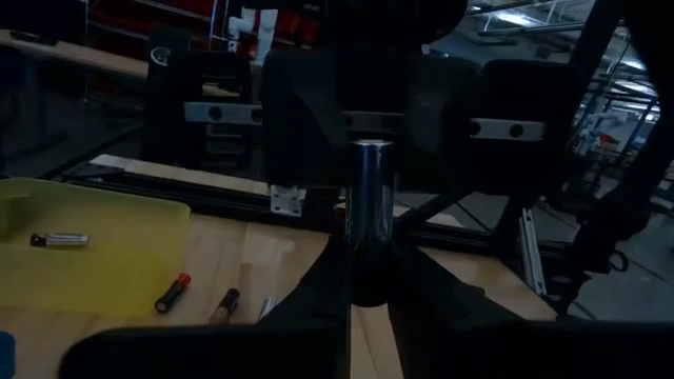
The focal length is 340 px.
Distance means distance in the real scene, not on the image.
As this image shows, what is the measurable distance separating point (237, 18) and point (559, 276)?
2459 mm

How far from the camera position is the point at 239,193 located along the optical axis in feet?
1.955

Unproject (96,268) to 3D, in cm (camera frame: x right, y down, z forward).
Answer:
(-20.8, 6.5, 28.9)

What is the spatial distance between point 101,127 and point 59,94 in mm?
541

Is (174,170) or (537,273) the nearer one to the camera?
(537,273)

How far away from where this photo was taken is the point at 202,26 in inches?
125.95

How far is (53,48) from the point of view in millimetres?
2329

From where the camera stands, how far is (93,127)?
3.046 m

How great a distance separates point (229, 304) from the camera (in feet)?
1.130

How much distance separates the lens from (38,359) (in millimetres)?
255

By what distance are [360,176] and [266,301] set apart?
0.312 m

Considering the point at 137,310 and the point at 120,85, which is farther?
the point at 120,85

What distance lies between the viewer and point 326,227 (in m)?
0.574

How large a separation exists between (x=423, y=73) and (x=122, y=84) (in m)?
3.827

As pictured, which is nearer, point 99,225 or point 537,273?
point 99,225

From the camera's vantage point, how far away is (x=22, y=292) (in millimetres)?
286

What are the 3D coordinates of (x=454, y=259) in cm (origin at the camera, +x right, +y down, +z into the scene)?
(20.5, 11.9, 60.8)

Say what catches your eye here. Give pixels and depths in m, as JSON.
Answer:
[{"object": "silvery battery", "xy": [371, 205], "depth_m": 0.095}]
